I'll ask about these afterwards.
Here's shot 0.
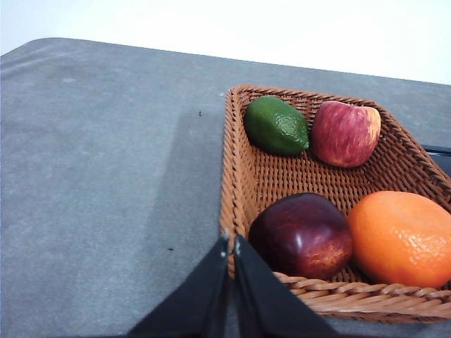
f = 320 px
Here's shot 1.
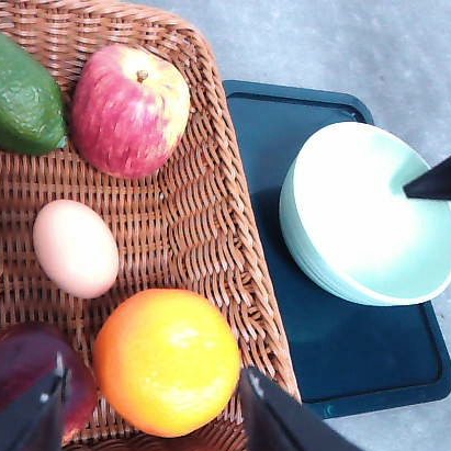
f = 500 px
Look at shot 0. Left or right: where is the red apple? right
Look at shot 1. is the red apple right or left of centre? left
